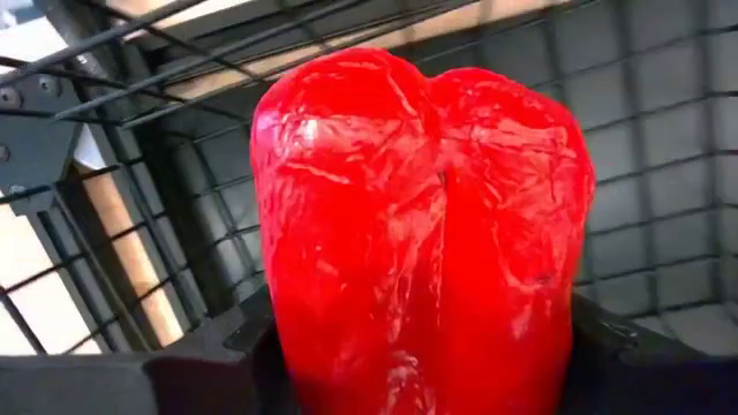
From the camera's viewpoint, the closer of the point at (401, 238) and the point at (668, 286) is the point at (401, 238).
The distance between the lens and the red bell pepper at (415, 231) is 6 cm.
In camera coordinates, the point at (287, 28) has a depth of 16 cm.
Measured from the camera, the point at (248, 168) sits behind the point at (268, 166) by 13 cm.
The point at (84, 17) lies at roughly 16 cm from the camera.
Along the camera's viewing axis, the point at (400, 306) is 6 cm out.
